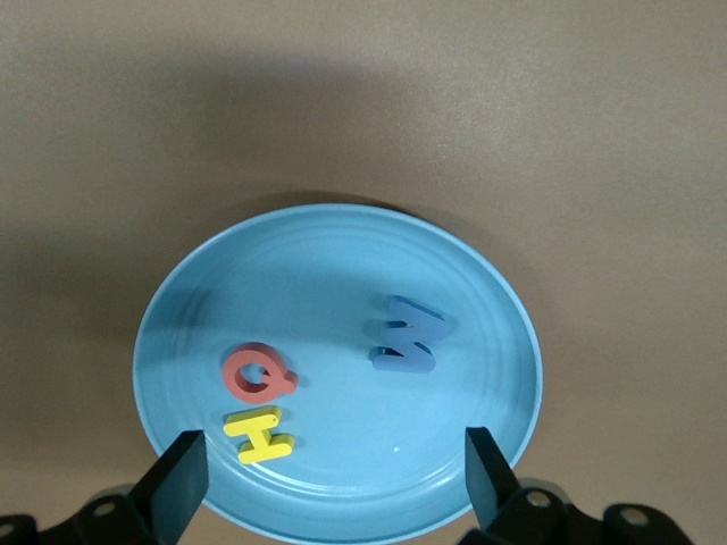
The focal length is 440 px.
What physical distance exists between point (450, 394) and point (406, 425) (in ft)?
0.101

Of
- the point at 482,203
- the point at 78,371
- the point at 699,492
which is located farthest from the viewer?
the point at 699,492

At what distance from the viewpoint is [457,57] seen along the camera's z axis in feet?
0.604

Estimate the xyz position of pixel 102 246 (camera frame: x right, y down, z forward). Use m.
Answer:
(-0.128, -0.013, 0.212)

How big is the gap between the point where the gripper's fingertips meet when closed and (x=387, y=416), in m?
0.082

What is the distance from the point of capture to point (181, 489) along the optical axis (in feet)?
0.418

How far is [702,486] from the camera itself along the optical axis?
263mm

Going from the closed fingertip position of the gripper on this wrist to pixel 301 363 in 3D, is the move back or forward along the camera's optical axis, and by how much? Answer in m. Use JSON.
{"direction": "forward", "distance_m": 0.066}

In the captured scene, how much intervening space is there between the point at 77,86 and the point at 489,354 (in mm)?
227

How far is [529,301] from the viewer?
222mm

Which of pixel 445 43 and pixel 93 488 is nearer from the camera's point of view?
pixel 445 43

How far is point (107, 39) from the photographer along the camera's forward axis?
7.16 inches

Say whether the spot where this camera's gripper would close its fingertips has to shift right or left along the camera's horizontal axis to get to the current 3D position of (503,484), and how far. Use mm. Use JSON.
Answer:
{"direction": "right", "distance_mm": 47}

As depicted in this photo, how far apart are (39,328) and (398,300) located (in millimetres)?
187

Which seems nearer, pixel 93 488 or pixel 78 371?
pixel 78 371

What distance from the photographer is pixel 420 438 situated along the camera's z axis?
24.5 cm

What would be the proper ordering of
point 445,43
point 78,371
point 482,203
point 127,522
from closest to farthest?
point 127,522
point 445,43
point 482,203
point 78,371

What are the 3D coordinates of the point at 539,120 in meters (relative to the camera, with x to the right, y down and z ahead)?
(0.076, -0.068, 0.193)

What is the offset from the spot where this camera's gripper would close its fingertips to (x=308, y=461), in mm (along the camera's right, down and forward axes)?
(-22, 48, 87)

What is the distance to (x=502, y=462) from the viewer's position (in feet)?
0.404

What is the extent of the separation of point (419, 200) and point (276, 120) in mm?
73

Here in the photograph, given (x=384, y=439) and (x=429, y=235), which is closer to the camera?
(x=429, y=235)

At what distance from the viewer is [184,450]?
0.132 meters

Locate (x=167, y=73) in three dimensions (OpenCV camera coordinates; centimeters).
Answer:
(-8.5, -8.6, 18.6)

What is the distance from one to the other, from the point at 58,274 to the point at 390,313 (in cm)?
16.6

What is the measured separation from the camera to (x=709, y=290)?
220 mm

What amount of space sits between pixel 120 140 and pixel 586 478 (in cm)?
31.0
